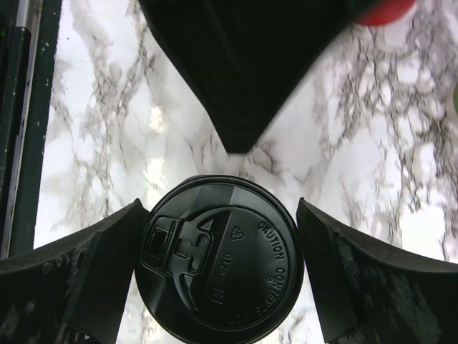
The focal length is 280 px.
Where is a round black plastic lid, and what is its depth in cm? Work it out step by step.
Position in the image: (220, 268)
Edges: (139, 259), (303, 259)
Size in the image = 303 - 139 = 164 px
Real size ≈ 7.9 cm
Depth = focal length · real size / size in the image = 280 · 7.9 / 164 = 13.5 cm
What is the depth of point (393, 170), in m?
0.264
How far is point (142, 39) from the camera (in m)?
0.291
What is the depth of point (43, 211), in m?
0.263
